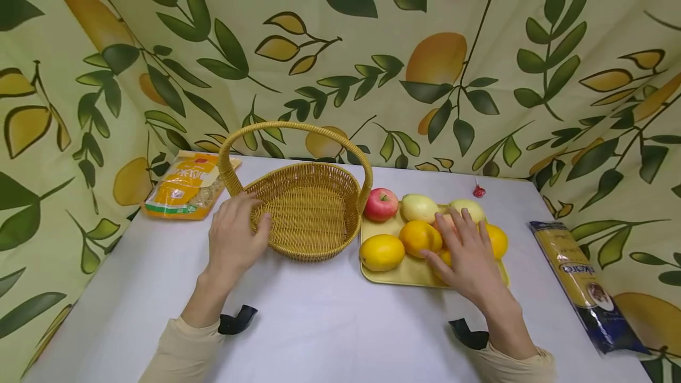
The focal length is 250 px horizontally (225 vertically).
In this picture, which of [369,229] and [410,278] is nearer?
[410,278]

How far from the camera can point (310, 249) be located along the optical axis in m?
0.51

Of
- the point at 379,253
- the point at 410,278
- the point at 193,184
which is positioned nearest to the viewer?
the point at 379,253

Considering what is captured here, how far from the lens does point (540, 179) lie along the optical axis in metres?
0.70

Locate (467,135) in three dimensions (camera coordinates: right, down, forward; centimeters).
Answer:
(30.8, -15.1, 59.1)

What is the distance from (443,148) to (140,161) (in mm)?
690

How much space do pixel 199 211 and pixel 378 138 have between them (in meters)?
0.45

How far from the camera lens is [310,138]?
644mm

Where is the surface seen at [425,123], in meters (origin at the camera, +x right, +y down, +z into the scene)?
(0.198, -0.174, 0.566)

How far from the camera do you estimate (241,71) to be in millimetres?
478

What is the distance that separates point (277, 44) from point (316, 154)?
30.5 cm

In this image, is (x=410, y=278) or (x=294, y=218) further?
(x=294, y=218)

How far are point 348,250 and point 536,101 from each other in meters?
0.52

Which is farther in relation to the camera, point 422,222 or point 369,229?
point 369,229

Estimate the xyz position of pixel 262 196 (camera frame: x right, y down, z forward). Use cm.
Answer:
(-17.8, 1.2, 57.1)

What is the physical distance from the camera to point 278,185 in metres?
0.59

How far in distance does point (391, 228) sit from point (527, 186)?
0.44 meters

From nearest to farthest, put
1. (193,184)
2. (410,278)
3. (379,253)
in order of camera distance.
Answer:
(379,253)
(410,278)
(193,184)

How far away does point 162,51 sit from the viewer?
45.7cm

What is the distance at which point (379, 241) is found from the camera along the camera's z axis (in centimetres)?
47.7

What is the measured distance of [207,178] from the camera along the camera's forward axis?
1.879 feet

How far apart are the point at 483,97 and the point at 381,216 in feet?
1.14

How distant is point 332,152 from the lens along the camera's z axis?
2.220ft
